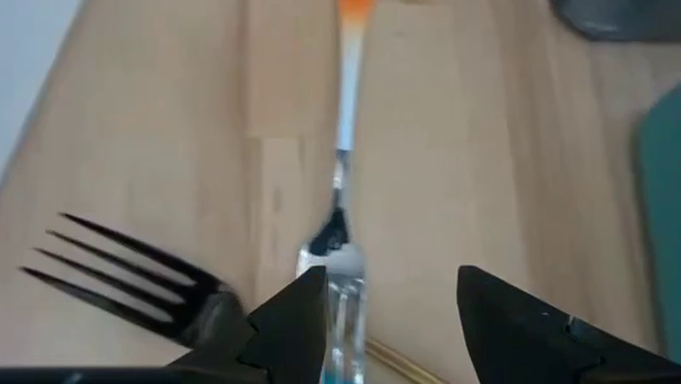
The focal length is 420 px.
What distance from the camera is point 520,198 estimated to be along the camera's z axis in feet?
0.574

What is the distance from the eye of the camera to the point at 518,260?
168mm

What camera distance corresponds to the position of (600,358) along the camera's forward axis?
5.8 cm

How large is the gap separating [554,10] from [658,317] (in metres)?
0.150

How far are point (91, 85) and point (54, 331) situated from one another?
0.091 meters

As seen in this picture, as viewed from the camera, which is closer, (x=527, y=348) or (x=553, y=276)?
(x=527, y=348)

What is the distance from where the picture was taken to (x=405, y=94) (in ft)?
0.594

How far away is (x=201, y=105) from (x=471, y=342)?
0.132 meters

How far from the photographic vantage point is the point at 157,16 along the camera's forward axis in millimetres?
176

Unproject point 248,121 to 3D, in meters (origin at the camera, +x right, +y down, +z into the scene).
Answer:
(-0.036, -0.028, 0.169)

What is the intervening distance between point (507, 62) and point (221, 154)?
0.135 m

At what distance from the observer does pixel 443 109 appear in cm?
18.2

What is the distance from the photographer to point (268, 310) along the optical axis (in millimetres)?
77

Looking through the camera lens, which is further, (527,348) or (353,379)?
(353,379)

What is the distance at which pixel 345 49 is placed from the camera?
182mm

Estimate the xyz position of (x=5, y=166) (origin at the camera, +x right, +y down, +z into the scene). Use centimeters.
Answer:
(-11.8, -0.9, 15.3)

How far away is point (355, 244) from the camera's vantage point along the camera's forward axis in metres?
0.161

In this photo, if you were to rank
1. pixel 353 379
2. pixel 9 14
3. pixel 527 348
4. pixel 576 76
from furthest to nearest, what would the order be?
pixel 576 76 > pixel 9 14 > pixel 353 379 > pixel 527 348

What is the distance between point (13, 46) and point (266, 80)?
0.306 ft

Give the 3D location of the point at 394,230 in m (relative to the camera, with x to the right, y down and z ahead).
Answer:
(0.022, 0.015, 0.165)

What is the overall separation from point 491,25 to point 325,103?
91 mm

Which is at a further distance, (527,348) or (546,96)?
(546,96)

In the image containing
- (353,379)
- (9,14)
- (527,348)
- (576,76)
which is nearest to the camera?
(527,348)
